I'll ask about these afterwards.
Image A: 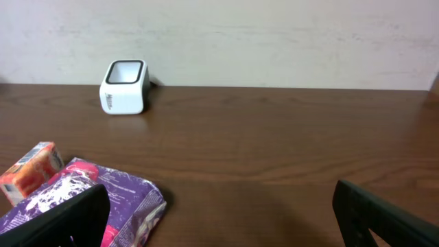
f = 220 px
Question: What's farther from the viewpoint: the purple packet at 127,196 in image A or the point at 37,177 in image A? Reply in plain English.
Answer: The point at 37,177 in image A, by depth.

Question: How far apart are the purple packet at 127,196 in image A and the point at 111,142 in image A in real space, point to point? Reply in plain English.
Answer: Just about 20.1 centimetres.

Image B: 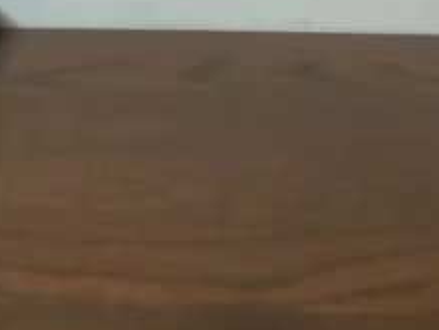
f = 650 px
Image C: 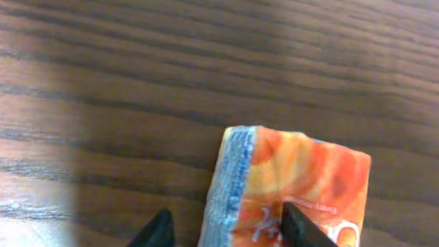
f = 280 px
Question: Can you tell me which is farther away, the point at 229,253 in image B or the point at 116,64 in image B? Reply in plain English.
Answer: The point at 116,64 in image B is the farther one.

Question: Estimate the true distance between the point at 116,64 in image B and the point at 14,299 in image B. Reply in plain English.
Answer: Best guess: 26.8 centimetres.

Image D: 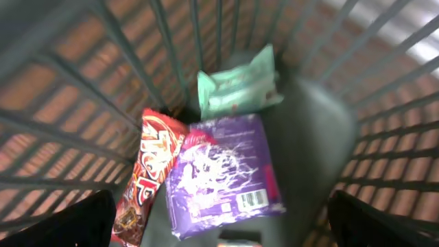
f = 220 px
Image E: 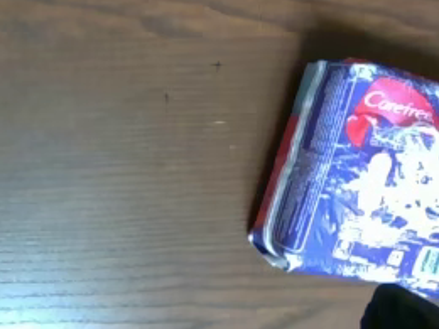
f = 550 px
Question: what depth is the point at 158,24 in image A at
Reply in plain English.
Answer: That's 53.1 centimetres.

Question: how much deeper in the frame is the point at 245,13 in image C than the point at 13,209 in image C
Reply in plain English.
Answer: The point at 245,13 in image C is 3.1 centimetres farther back.

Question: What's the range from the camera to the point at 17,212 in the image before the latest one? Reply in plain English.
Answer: 16.0 centimetres or so.

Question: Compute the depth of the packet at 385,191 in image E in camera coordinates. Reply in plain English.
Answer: That's 31.8 centimetres.

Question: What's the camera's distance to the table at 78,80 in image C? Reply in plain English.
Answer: It's 10.0 centimetres away.

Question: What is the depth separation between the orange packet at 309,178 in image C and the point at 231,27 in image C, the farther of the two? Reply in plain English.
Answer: Roughly 2.7 centimetres farther from the camera.

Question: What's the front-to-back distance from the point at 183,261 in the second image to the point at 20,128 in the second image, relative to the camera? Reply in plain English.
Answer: by 10.1 centimetres

